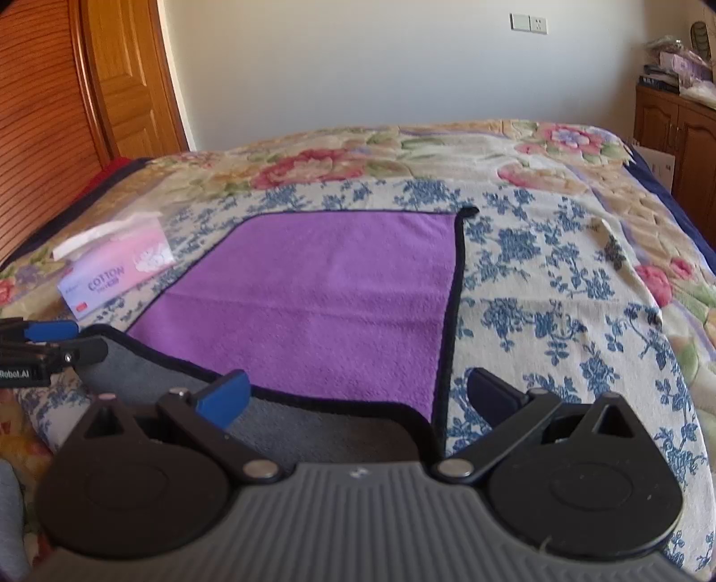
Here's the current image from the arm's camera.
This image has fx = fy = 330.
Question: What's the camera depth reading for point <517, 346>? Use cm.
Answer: 20.8

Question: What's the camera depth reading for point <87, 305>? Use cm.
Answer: 30.1

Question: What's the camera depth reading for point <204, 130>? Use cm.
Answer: 169.8

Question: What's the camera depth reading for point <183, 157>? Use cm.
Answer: 89.6

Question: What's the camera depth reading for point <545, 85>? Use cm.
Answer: 113.5

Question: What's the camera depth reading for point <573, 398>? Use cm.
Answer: 16.5

